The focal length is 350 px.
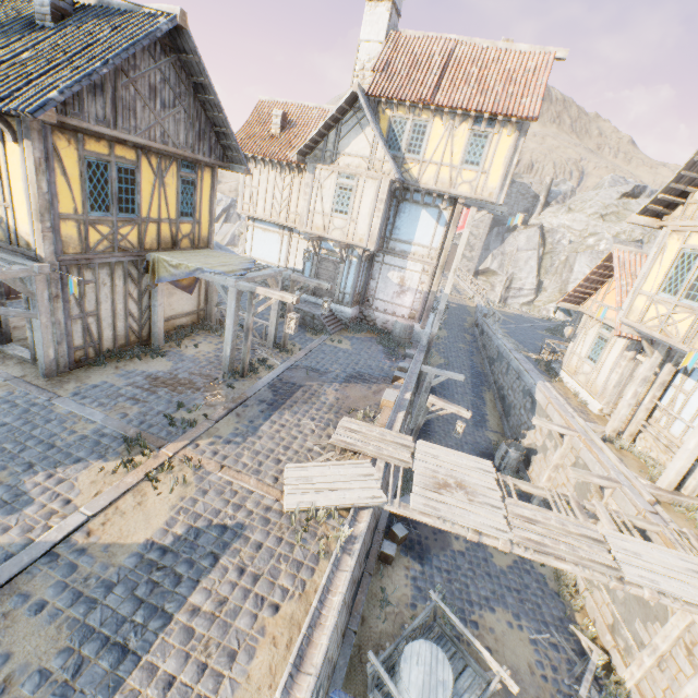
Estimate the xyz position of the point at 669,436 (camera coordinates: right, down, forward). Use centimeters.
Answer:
(1010, 277, 1102)

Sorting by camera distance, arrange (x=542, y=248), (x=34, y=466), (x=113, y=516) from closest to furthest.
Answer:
(x=113, y=516), (x=34, y=466), (x=542, y=248)

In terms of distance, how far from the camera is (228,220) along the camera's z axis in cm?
5162

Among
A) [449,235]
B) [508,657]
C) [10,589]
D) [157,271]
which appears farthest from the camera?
[449,235]

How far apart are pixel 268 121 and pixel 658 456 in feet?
73.0

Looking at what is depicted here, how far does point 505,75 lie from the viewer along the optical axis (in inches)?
551

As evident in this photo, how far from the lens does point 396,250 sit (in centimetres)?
1680

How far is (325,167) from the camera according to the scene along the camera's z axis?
15727 millimetres

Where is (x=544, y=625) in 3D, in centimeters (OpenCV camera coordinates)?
(511, 721, 910)

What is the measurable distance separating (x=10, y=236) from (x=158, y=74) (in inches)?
212

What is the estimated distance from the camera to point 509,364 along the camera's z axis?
19141mm

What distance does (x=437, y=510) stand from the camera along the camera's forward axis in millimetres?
7148

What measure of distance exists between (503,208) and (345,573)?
14.8 metres

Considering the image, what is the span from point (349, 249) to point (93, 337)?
1086cm

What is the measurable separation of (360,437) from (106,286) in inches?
319

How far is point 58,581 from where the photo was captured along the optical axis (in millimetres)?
4840

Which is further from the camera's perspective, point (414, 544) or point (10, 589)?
point (414, 544)

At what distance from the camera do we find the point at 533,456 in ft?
47.6

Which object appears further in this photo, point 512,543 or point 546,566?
point 546,566

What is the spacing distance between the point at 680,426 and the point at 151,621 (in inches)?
563

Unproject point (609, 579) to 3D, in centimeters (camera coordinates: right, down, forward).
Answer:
(490, 435, 657)

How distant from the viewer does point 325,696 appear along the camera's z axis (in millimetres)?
6438

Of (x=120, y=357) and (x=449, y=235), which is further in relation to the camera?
(x=449, y=235)
